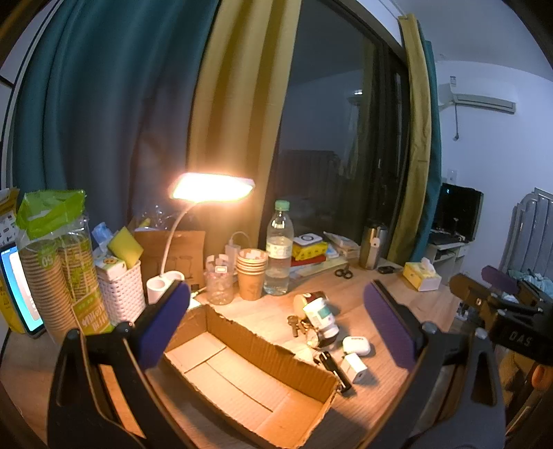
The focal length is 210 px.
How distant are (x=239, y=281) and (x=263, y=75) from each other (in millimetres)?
551

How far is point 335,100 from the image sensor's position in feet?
3.017

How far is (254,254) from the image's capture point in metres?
0.480

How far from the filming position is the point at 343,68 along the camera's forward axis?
0.917 m

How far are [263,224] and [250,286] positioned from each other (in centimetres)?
26.0

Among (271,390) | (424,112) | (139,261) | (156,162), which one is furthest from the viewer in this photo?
(424,112)

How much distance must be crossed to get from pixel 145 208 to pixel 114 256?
17.7 cm

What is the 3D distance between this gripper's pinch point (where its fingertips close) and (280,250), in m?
0.347

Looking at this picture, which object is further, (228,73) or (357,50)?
(357,50)

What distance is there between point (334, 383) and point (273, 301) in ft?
0.950

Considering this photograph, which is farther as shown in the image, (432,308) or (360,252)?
(360,252)

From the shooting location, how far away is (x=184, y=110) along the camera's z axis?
39.7 centimetres

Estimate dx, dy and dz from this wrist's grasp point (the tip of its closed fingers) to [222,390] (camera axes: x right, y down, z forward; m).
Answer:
(-0.076, 0.208, 0.101)

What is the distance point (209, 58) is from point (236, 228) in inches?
18.54

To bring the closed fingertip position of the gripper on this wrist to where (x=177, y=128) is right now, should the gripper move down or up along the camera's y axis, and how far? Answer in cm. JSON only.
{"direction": "up", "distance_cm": 25.1}

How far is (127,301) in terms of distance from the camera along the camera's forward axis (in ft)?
0.997

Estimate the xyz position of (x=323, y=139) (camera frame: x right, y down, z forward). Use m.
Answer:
(0.226, -0.392, 0.910)

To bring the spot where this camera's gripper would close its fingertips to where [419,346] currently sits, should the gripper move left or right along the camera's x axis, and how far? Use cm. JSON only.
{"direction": "right", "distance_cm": 5.8}

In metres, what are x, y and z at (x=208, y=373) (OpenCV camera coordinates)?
(-0.103, 0.234, 0.259)

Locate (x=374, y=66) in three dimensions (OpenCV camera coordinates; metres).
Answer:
(0.678, -1.072, 1.027)

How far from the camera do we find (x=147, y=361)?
62 millimetres

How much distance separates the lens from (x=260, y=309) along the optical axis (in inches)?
17.76

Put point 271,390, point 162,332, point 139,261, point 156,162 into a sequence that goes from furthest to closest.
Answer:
point 156,162 > point 139,261 > point 271,390 > point 162,332

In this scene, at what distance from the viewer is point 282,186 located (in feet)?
2.572

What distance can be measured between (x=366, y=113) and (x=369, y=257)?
1.004 meters

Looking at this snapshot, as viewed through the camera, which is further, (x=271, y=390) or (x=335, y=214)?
(x=335, y=214)

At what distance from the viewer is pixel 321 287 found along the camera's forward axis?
0.563 m
